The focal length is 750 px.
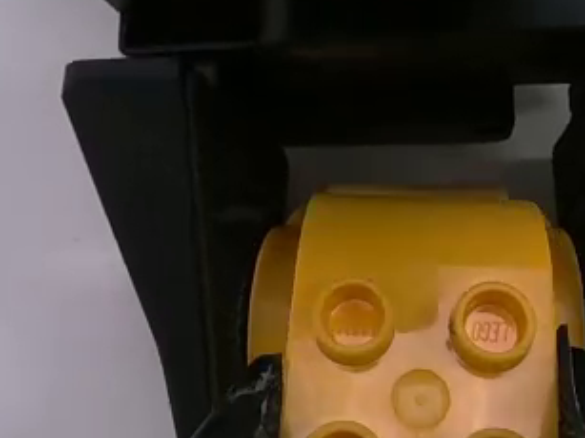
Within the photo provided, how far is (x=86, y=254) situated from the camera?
17.4cm

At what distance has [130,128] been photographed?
0.355ft

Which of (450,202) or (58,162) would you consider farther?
(58,162)

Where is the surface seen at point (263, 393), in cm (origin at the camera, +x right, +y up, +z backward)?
(-0.3, -1.9, -8.6)

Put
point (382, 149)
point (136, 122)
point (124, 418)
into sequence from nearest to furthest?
1. point (136, 122)
2. point (124, 418)
3. point (382, 149)

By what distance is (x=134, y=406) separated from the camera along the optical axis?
6.14 inches

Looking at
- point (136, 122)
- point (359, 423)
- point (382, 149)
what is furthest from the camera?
point (382, 149)

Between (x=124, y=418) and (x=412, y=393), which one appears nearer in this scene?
(x=412, y=393)

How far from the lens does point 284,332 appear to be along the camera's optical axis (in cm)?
10.3

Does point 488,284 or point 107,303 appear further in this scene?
point 107,303

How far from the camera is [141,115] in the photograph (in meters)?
0.107

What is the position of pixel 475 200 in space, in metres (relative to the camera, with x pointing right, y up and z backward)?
(0.026, 0.002, -0.102)

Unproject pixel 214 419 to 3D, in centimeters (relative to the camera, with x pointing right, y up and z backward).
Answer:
(-0.8, -2.0, -7.9)

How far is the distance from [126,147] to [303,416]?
0.149 feet

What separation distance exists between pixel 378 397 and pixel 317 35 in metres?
0.049

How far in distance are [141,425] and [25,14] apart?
125 mm

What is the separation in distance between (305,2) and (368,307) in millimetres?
43

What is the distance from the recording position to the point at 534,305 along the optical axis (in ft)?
0.296

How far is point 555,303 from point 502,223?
1.3 centimetres

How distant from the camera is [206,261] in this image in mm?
111

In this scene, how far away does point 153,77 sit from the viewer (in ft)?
0.347

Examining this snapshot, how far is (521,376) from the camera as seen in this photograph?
87mm

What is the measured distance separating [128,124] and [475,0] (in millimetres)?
52
